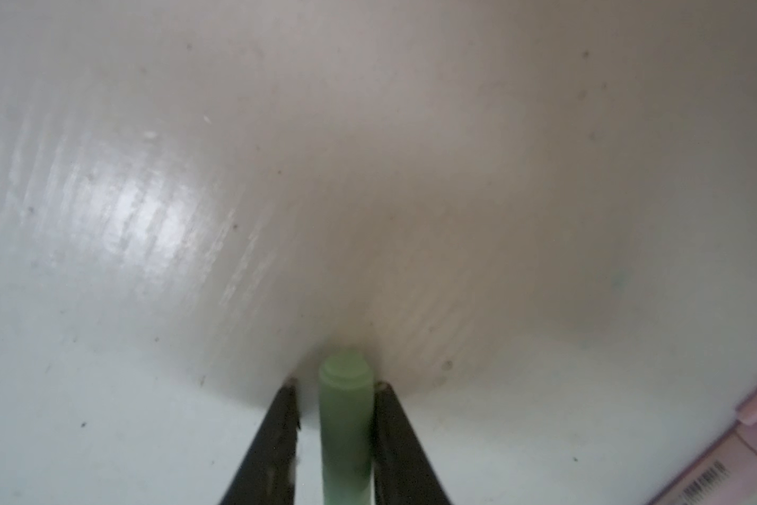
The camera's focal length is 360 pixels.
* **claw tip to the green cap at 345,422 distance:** 9 millimetres
